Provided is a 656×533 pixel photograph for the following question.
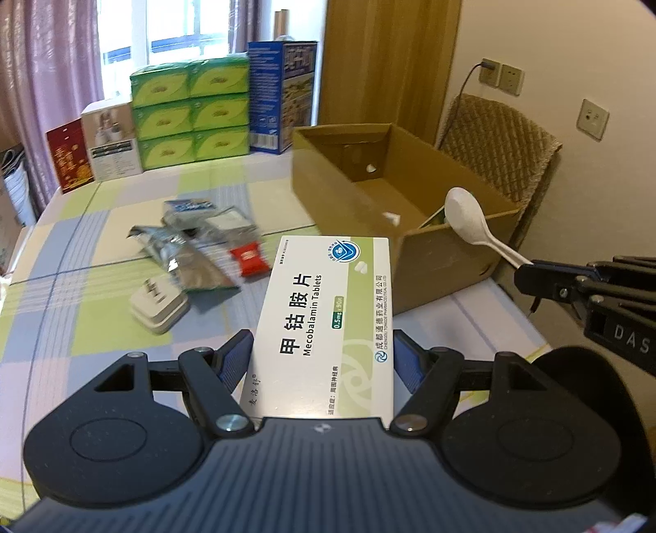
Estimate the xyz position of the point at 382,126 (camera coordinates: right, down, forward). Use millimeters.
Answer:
(119, -266, 556)

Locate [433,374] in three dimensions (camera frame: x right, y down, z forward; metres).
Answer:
(0.033, 0.034, 0.083)

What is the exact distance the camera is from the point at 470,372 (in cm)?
8.7

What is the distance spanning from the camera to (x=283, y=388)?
0.422ft

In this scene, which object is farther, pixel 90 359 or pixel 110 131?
pixel 110 131

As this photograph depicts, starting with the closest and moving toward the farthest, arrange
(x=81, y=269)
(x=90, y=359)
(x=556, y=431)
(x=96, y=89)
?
(x=556, y=431), (x=90, y=359), (x=81, y=269), (x=96, y=89)

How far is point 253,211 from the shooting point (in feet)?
1.710

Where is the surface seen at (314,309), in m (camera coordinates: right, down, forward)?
(-0.004, 0.024, 0.156)

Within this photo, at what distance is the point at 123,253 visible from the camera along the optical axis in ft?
1.363

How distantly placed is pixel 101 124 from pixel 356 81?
703 mm

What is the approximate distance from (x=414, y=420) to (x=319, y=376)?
75 mm

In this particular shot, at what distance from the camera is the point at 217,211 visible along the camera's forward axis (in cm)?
45.9

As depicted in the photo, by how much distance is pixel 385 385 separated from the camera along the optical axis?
12.6 centimetres

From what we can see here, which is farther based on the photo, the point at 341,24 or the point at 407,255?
the point at 341,24

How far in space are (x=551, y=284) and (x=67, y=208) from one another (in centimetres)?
78.8

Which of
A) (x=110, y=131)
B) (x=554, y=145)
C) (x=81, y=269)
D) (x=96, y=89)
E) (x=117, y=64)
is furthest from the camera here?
(x=117, y=64)

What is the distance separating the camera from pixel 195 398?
69mm

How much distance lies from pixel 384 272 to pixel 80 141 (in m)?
0.723

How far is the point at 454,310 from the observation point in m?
0.380

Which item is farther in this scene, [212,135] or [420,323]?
[212,135]

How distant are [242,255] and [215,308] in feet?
0.276

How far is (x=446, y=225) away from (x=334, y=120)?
0.694 metres

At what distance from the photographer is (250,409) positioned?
12.2 cm
